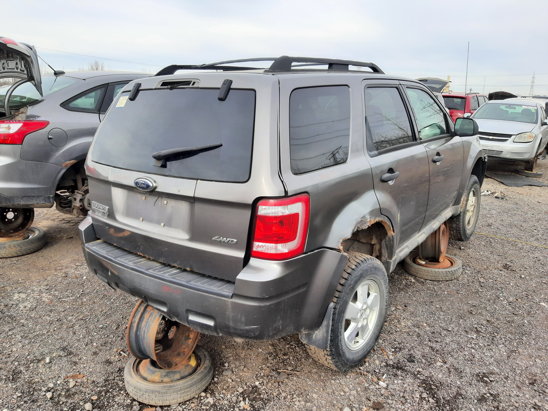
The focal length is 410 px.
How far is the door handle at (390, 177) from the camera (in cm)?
235.8
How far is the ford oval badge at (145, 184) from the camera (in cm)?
214.2
